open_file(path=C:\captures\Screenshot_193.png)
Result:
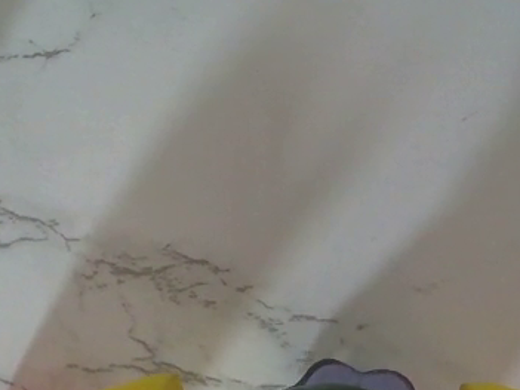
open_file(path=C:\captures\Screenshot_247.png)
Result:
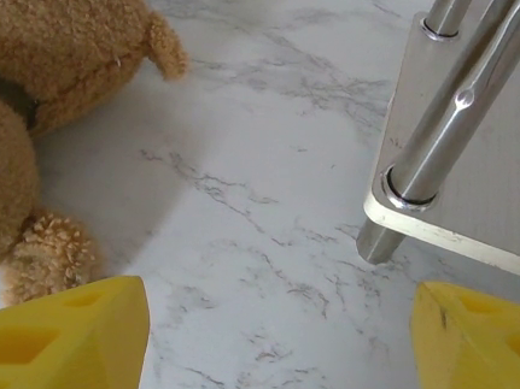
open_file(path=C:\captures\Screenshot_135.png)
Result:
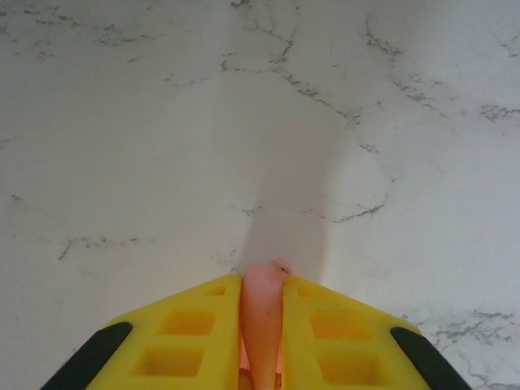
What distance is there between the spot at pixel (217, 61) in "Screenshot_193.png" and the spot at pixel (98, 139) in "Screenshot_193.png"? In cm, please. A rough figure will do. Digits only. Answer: 3
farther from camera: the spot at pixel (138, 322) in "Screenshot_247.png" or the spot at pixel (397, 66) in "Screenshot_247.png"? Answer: spot at pixel (397, 66) in "Screenshot_247.png"
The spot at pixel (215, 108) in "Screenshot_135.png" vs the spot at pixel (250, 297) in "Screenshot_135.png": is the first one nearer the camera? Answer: No
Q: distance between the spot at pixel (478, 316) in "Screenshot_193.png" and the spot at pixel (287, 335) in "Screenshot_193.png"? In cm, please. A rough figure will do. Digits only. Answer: 4
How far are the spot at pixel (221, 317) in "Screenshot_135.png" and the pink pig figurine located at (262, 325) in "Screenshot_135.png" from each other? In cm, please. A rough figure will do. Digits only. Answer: 2
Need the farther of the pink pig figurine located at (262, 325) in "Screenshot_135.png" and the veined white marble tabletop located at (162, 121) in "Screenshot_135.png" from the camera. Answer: veined white marble tabletop
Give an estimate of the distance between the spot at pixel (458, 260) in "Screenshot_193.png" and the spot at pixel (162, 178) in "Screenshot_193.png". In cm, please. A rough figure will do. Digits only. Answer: 7
